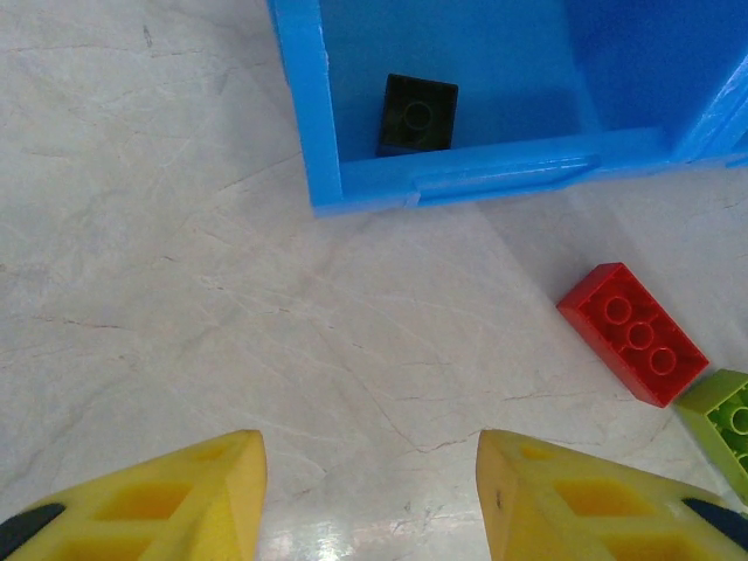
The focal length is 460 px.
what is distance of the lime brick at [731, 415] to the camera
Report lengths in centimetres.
~21.3 cm.
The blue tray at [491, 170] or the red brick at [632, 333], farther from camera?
The red brick.
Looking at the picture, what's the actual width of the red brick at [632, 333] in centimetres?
~3.6 cm.
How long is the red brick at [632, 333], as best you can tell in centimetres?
~6.7 cm.
